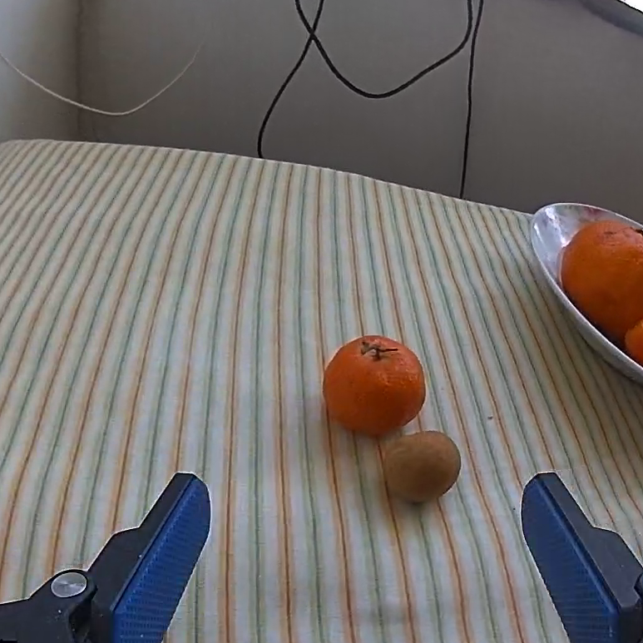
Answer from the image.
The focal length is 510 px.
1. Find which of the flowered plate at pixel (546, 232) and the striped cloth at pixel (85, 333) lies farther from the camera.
The flowered plate.
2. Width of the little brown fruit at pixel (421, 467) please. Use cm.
3 cm.
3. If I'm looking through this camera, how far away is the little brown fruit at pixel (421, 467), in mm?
166 mm.
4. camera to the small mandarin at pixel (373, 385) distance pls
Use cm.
18 cm.
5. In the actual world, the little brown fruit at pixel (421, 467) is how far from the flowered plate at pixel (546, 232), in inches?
7 in.
